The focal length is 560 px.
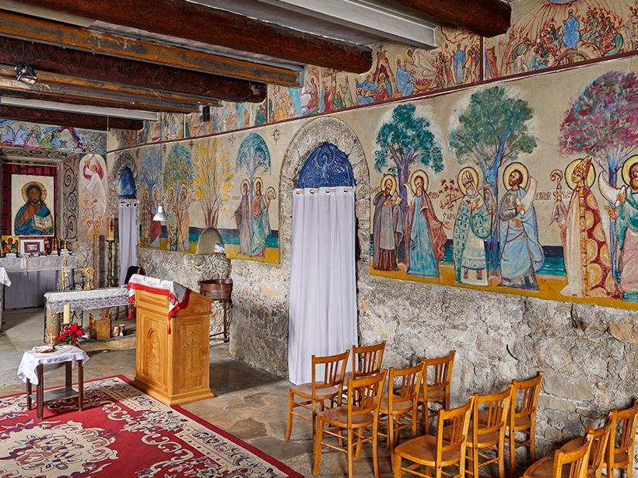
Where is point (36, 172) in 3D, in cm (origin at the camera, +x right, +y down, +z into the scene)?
(-625, -146, 1228)

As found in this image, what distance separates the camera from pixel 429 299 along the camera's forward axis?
556cm

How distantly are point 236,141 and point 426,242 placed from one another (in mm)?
3906

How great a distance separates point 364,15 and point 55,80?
412cm

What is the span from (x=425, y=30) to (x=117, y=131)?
8.36 meters

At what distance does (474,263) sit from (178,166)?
6.19 metres

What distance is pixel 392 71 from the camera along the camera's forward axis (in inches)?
235

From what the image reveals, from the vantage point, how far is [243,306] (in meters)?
8.23

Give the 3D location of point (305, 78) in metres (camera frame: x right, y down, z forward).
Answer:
(-0.17, -2.02, 7.11)

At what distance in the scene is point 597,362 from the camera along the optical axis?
4362 millimetres

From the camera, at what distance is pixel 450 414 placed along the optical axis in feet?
12.0

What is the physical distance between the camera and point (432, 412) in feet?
18.0

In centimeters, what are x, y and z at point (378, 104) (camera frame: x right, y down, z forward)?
(64, -145, 611)

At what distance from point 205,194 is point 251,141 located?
4.86ft

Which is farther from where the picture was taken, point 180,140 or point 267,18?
point 180,140

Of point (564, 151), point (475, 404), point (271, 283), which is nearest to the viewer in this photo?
point (475, 404)

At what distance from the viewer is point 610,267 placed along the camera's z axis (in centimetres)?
433

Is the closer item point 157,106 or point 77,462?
point 77,462

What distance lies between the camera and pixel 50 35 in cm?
524

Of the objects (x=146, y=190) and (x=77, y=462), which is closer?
(x=77, y=462)

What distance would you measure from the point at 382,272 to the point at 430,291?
685 mm

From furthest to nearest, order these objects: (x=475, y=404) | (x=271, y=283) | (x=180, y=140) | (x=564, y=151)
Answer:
(x=180, y=140)
(x=271, y=283)
(x=564, y=151)
(x=475, y=404)

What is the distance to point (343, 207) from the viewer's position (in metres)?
6.55
